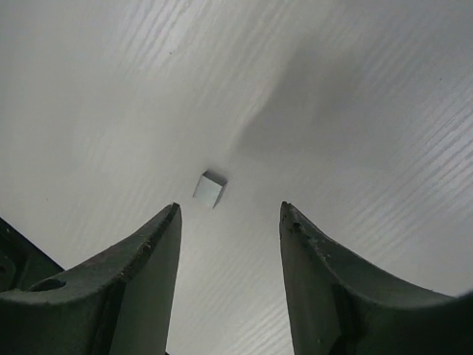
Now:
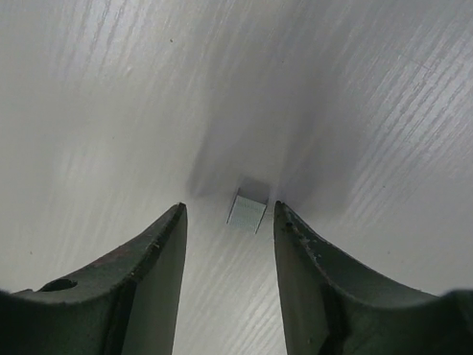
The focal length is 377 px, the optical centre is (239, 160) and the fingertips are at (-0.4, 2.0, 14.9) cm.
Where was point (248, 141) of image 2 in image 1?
[214, 135]
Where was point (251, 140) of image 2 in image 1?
[217, 134]
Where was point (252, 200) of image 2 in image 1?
[212, 181]
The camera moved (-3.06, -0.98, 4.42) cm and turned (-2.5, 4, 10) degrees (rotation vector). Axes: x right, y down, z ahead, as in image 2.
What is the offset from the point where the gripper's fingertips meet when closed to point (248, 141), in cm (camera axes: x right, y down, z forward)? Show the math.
Match in image 1: (214, 135)
Lens distortion: small
Corrected for the turn = (214, 135) rotated by (2.5, -4, -10) degrees = (182, 125)
Disparity in x = 182 − 248 = -66 px
Pixels from centre = 182 − 239 = -57 px
Depth = (focal length × move right − pixels from centre × move ahead) / disparity = (377 × (-3.06) − (-57) × 4.42) / (-66) = (-1153.62 − (-251.94)) / (-66) = -901.68 / (-66) = 13.7 cm
Right of the camera = (x − centre x) × depth / focal length = (248 − 239) × 13.7 / 377 = 0.3 cm
Down from the camera = (y − centre y) × depth / focal length = (141 − 160) × 13.7 / 377 = -0.7 cm
Offset = (right, down, depth) − fingertips = (0.3, -0.7, 13.7) − (-0.4, 2.0, 14.9) = (0.7, -2.7, -1.2) cm
Between the fingers? no
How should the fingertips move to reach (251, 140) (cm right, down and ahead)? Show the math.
Match in image 1: (217, 134)
Lens distortion: small
Corrected for the turn = (217, 134) rotated by (2.5, -4, -10) degrees = (185, 124)
Disparity in x = 185 − 251 = -66 px
Pixels from centre = 185 − 239 = -54 px
Depth = (focal length × move right − pixels from centre × move ahead) / disparity = (377 × (-3.06) − (-54) × 4.42) / (-66) = (-1153.62 − (-238.68)) / (-66) = -914.94 / (-66) = 13.9 cm
Right of the camera = (x − centre x) × depth / focal length = (251 − 239) × 13.9 / 377 = 0.4 cm
Down from the camera = (y − centre y) × depth / focal length = (140 − 160) × 13.9 / 377 = -0.7 cm
Offset = (right, down, depth) − fingertips = (0.4, -0.7, 13.9) − (-0.4, 2.0, 14.9) = (0.8, -2.7, -1.0) cm
Between the fingers? no
